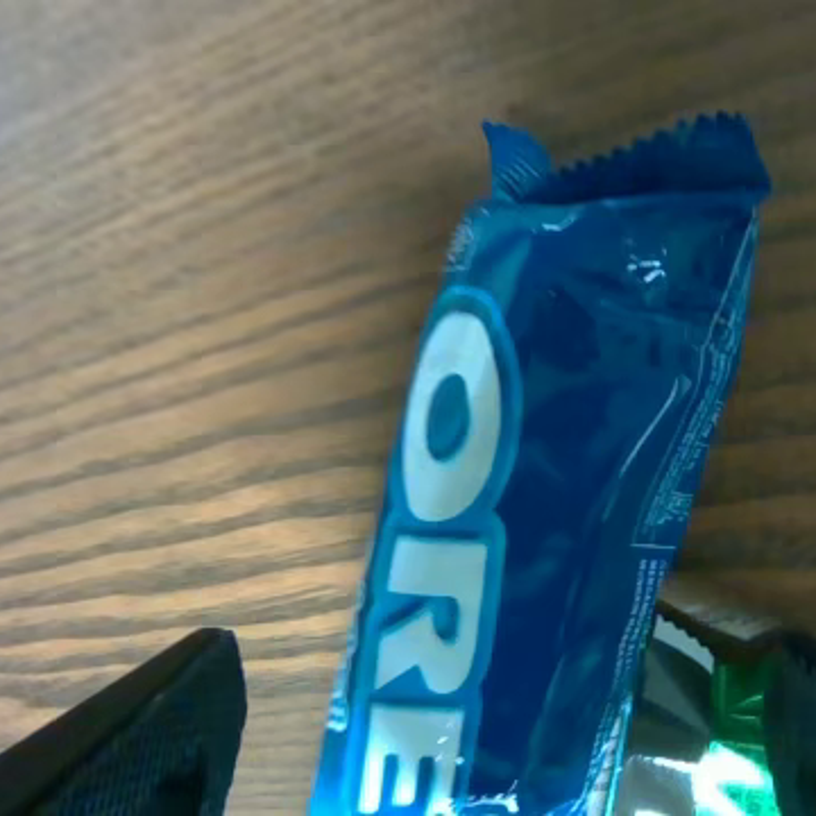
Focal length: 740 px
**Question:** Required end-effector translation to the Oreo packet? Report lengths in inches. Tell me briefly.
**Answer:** 0.4 inches to the right, 0.9 inches up and 0.6 inches forward from the fingertips.

